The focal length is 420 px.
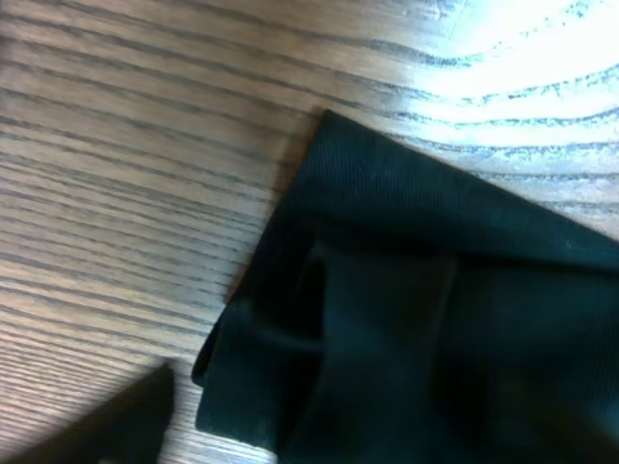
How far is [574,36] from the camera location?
10.2 centimetres

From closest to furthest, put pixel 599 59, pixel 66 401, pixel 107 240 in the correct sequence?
1. pixel 599 59
2. pixel 107 240
3. pixel 66 401

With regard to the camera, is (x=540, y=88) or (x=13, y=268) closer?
(x=540, y=88)

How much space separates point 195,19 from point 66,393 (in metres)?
0.157

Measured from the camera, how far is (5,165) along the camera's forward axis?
14.2cm

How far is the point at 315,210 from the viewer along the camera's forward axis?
12.9 centimetres

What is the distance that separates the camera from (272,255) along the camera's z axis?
0.444 ft

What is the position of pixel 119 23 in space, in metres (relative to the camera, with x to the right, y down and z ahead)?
(-0.052, -0.058, 0.120)

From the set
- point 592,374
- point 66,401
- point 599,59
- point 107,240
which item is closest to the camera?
point 599,59

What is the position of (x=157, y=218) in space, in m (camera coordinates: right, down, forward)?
(-0.049, -0.004, 0.142)

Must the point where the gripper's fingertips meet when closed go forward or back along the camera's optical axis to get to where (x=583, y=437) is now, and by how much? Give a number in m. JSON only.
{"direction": "back", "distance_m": 0.032}

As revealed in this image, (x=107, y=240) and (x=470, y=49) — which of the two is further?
(x=107, y=240)

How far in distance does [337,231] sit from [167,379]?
0.062m

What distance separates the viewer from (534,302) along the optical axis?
4.92 inches

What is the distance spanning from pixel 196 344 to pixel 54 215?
6.6 centimetres

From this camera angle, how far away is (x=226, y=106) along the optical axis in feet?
0.406

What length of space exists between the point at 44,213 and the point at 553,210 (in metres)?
0.165

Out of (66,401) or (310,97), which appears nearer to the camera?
(310,97)

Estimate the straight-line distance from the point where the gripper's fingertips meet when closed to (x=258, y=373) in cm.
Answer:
4.7

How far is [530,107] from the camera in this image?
0.363ft

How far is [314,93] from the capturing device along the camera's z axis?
4.66 inches

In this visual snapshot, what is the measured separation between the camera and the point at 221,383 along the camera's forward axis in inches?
5.45

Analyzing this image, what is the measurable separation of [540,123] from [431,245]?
0.046 metres

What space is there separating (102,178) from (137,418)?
0.280 ft

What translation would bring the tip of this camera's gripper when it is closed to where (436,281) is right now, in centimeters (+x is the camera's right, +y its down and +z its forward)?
(3.2, -1.9, 2.8)

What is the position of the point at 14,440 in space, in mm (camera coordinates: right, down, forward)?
(-131, 93, 196)

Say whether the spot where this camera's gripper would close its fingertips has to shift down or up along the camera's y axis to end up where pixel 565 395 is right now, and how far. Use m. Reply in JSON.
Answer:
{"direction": "down", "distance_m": 0.019}
